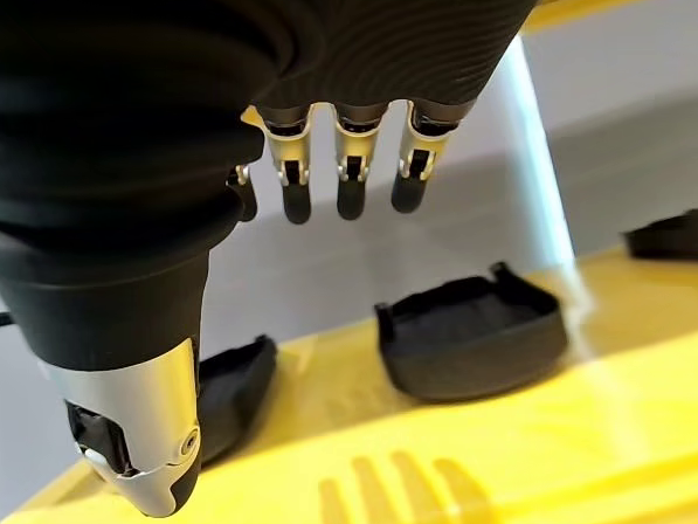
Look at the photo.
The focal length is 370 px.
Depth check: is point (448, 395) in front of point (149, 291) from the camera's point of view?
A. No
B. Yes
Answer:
A
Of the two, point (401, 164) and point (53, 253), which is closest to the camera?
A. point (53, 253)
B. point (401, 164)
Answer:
A
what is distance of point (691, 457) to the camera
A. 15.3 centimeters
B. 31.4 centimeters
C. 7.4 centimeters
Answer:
A
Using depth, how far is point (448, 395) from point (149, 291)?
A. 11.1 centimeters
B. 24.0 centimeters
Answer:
B
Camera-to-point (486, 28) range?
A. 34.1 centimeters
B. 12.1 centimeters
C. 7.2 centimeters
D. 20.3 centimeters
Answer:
C
